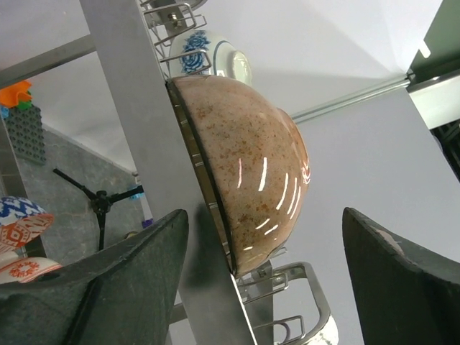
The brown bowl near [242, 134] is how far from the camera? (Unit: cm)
Relative to the camera, the brown bowl near [242, 134] sits at a depth of 14.8 cm.
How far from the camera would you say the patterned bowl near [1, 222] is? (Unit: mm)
In camera coordinates, the patterned bowl near [1, 222] has a depth of 316 mm.
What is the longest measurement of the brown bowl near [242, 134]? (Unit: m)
Measured along its longest side, the brown bowl near [242, 134] is about 0.098 m.
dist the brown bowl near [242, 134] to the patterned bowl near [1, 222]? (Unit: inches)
The distance of the brown bowl near [242, 134] from the patterned bowl near [1, 222] is about 12.6 in.
